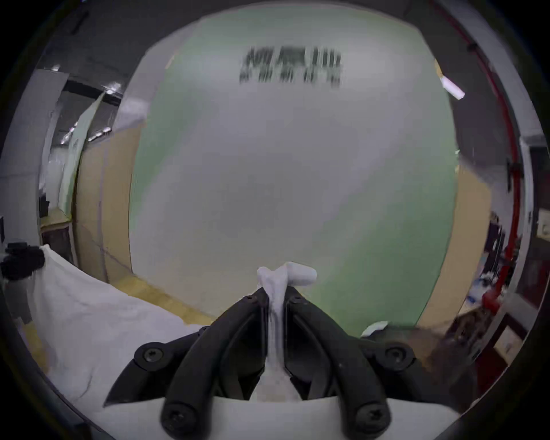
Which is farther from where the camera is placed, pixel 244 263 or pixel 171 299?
pixel 171 299

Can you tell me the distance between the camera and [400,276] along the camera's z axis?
0.33 m

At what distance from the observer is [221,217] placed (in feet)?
1.35

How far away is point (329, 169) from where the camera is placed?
1.149 feet

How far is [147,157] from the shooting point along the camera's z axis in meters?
0.45

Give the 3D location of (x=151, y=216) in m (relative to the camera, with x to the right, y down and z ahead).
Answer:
(-0.434, -0.015, 0.468)

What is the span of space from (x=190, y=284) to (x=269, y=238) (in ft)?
1.03

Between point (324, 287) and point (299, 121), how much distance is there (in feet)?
1.37

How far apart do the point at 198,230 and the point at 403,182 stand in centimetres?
55.9

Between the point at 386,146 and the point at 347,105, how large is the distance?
0.14m

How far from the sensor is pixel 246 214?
1.307 feet

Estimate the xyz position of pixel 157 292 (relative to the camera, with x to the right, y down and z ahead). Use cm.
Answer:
(-45.4, 27.9, 48.4)

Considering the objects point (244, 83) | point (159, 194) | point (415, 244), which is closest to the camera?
point (415, 244)

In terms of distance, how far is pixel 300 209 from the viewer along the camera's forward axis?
37.2cm

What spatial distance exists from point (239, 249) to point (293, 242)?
14.0 cm

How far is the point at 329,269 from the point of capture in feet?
1.22

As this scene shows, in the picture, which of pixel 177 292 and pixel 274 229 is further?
pixel 177 292

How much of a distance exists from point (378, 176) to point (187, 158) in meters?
0.52

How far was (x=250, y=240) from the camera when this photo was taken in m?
0.40

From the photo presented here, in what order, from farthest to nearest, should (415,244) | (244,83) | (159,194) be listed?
1. (159,194)
2. (244,83)
3. (415,244)

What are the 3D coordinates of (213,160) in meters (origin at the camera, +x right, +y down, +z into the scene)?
(-0.165, -0.162, 0.402)

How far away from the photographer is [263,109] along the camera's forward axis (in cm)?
36.3

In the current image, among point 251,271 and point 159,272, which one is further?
point 159,272
